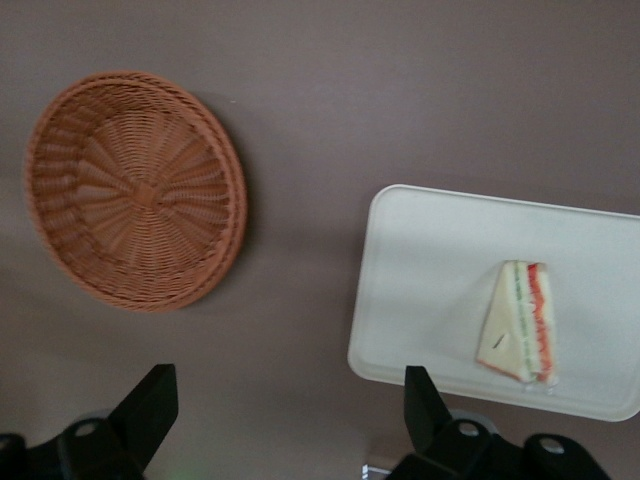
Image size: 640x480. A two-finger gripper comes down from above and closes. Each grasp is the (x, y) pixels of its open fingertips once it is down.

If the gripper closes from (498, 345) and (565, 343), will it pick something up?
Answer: Yes

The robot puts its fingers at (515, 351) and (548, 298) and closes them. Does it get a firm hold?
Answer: No

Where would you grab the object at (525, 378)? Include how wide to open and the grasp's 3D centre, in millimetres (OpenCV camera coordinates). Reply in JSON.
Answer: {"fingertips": [[507, 327], [557, 332]], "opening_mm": 59, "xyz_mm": [259, 105, 477]}

